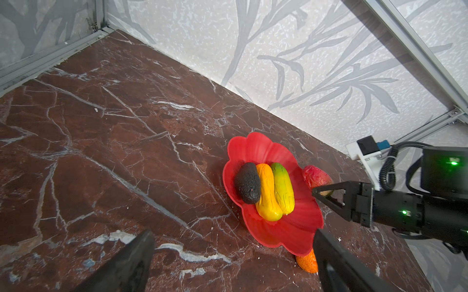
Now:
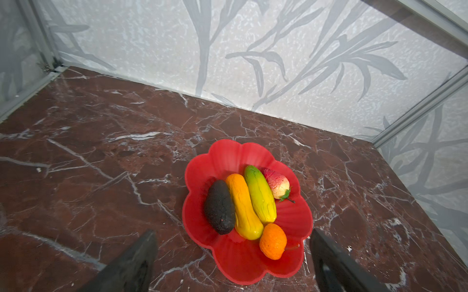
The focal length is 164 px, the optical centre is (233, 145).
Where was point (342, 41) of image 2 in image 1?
[355, 68]
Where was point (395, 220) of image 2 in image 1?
[374, 227]
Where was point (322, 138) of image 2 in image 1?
[322, 148]
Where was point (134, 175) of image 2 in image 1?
[174, 136]
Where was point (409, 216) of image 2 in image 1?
[385, 228]
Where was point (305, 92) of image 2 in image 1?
[315, 105]
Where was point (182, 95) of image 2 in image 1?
[211, 81]
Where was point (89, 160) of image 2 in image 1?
[137, 114]
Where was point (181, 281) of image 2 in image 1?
[212, 228]
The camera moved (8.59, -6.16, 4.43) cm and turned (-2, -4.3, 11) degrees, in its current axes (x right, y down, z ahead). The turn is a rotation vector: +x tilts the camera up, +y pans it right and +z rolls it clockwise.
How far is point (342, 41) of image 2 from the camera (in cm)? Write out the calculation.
Match in image 1: (355, 68)
Lens distortion: small, but non-square pixels can throw off triangulation
Depth ≈ 46.8 cm
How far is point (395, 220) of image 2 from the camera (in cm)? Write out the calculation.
Match in image 1: (374, 227)
Lens distortion: small, but non-square pixels can throw off triangulation
Depth ≈ 47.2 cm
